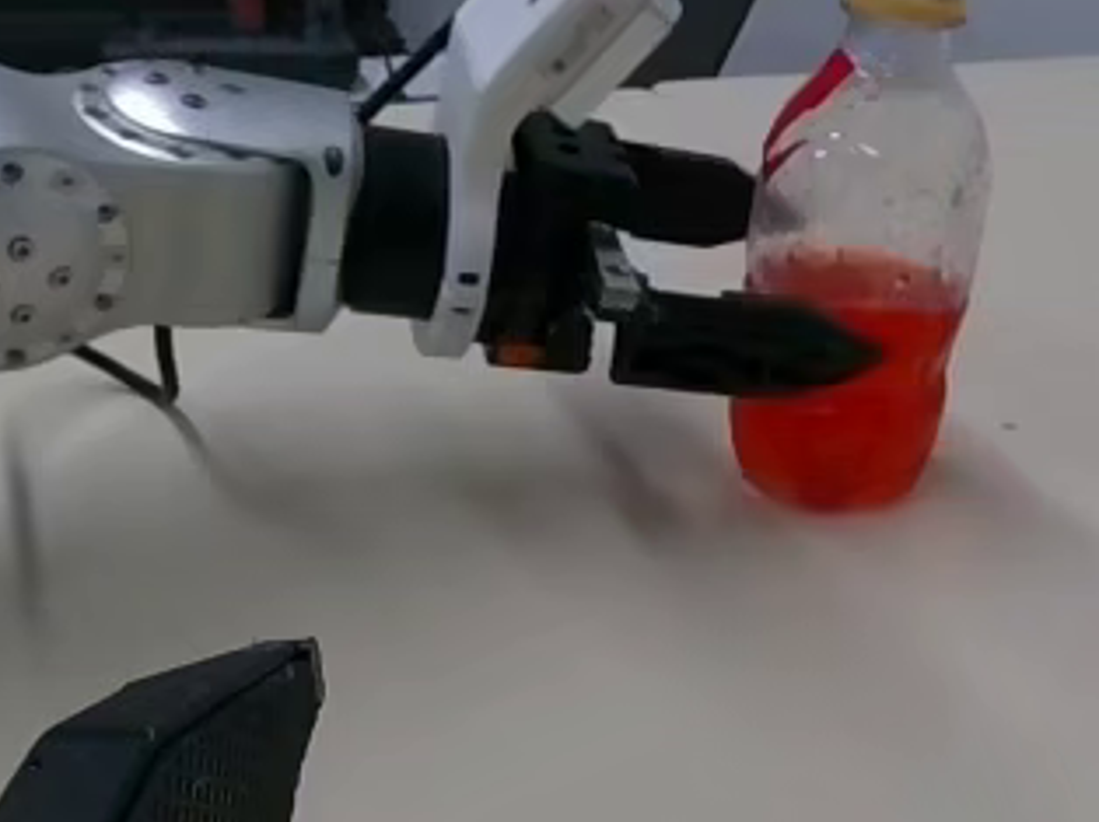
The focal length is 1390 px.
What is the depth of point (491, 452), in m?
0.41
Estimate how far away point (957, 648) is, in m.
0.35
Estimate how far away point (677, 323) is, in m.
0.35
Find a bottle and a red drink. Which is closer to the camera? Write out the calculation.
Bottle: at (880, 169), depth ≈ 34.2 cm
Red drink: at (841, 449), depth ≈ 38.3 cm
Comparison: 34.2 < 38.3
Answer: bottle
